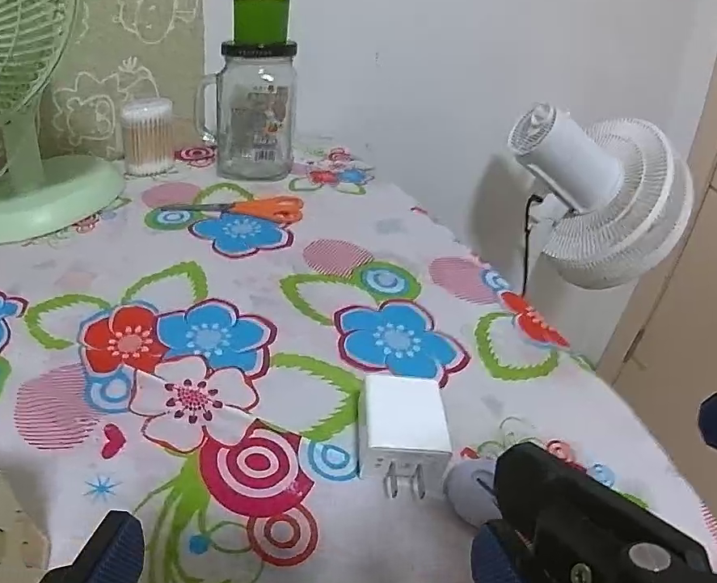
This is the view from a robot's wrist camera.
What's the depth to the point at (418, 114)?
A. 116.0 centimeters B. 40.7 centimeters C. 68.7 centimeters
C
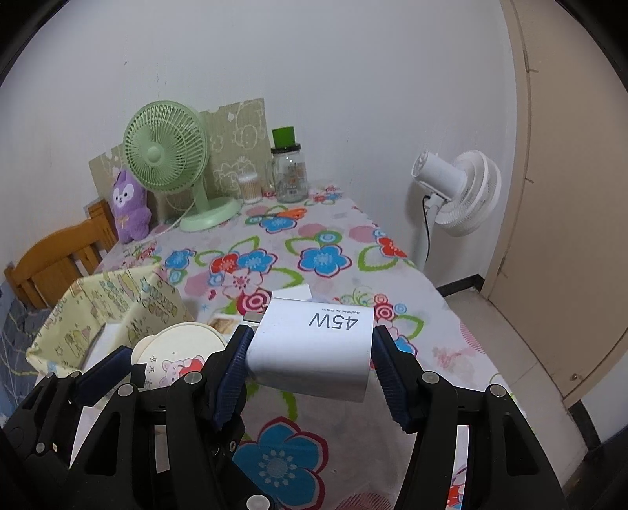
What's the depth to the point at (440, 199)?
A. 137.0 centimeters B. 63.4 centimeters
B
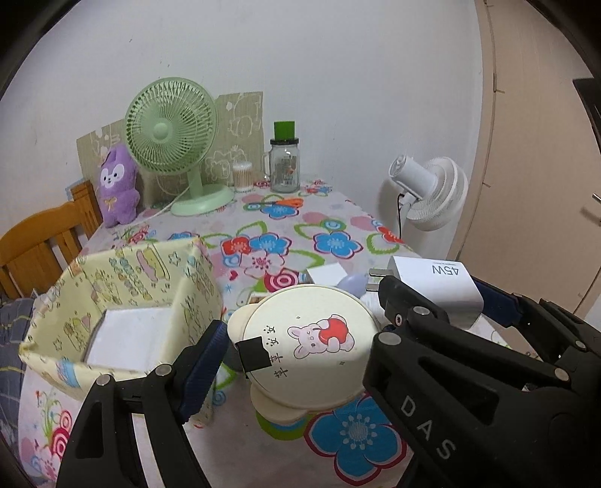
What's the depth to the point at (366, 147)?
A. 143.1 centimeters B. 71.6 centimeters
B
